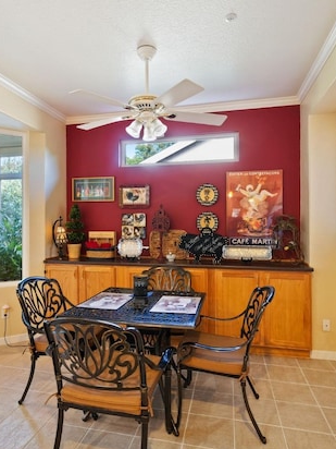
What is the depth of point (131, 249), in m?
3.62
